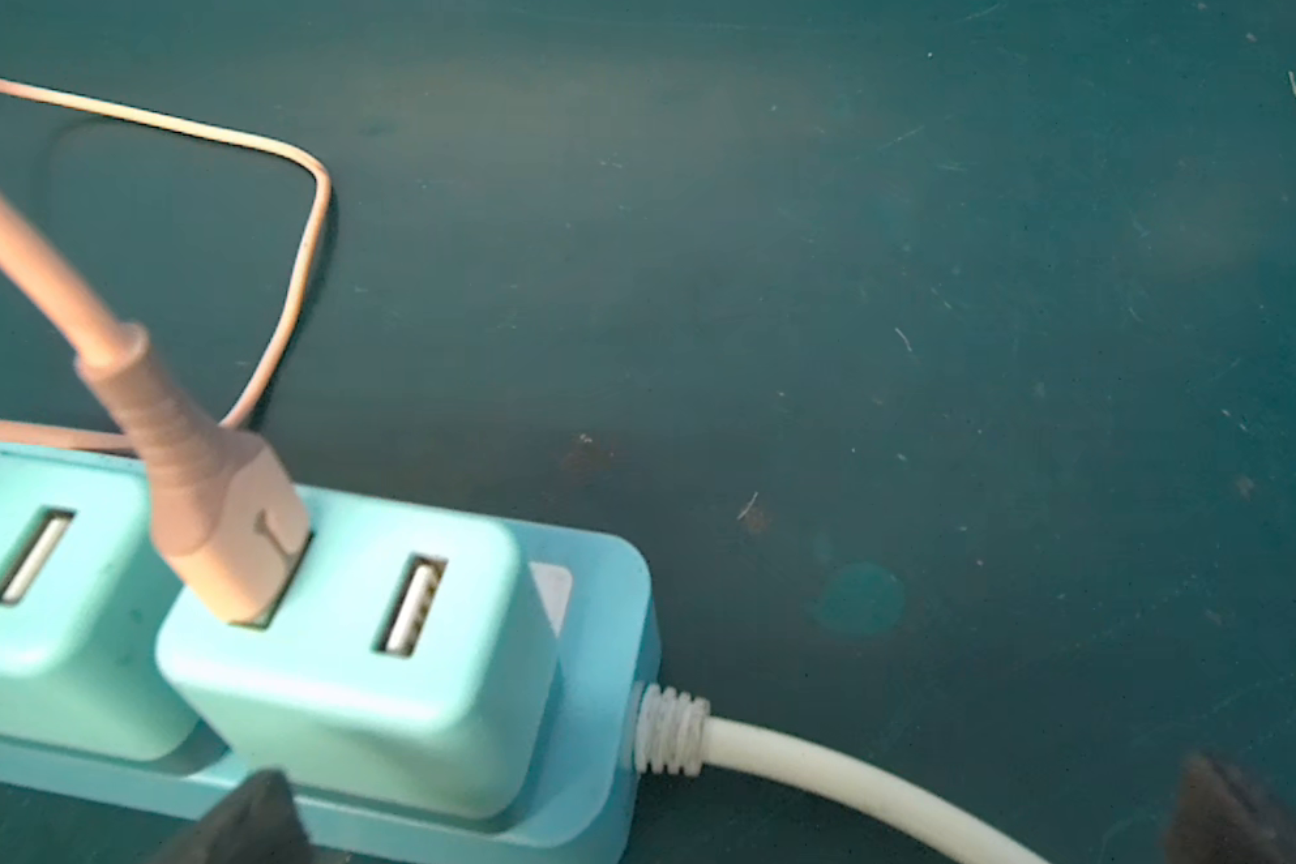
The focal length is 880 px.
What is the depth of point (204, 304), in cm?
24.2
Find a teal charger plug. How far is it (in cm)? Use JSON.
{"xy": [389, 684], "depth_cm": 11.0}
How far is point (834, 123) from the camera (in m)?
0.30
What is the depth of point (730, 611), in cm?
19.1
